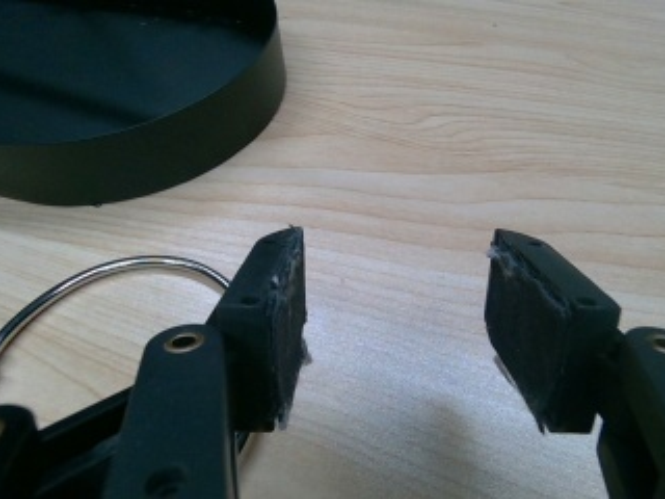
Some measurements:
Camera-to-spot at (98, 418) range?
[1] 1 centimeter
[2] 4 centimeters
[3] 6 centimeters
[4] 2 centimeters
[3]
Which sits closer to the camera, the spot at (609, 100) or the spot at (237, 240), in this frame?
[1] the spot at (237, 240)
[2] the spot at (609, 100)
[1]
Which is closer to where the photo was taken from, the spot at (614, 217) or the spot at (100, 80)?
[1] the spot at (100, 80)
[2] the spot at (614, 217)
[2]
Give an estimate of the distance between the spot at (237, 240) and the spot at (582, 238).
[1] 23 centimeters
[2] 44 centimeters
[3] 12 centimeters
[3]
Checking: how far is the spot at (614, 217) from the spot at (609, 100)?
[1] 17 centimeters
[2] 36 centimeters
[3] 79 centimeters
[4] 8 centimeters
[4]
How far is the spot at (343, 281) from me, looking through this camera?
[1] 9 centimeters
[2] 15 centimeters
[2]
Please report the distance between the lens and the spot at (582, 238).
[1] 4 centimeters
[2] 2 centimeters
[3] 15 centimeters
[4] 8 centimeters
[3]
